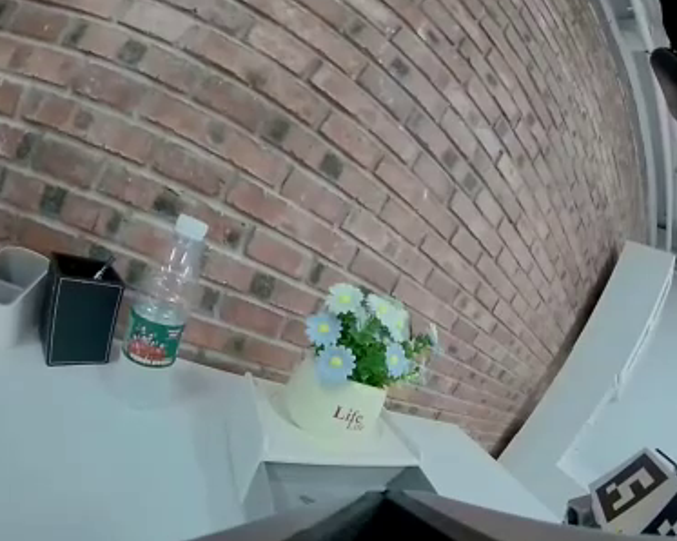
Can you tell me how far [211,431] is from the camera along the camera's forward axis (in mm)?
298

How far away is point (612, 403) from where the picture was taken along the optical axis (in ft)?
4.267

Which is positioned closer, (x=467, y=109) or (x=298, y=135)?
(x=298, y=135)

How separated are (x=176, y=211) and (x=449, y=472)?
2.301 feet

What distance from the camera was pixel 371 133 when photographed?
0.504 meters

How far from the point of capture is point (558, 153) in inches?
28.22

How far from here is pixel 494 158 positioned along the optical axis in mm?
624

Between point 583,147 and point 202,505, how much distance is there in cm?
134.0

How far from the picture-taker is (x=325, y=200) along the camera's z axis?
1.641 ft

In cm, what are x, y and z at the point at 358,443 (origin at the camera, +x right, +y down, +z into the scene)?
(2.1, 21.2, 29.0)

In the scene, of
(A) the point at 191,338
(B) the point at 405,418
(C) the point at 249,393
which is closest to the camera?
(C) the point at 249,393

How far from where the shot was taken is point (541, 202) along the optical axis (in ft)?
2.404

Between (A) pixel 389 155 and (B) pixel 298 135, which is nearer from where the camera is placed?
(B) pixel 298 135

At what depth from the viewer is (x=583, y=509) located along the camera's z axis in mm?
101

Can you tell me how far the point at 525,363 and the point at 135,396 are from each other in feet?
4.085

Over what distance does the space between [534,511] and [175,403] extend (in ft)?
2.564

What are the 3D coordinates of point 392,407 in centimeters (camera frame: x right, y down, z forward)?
(14.8, 37.6, 67.6)
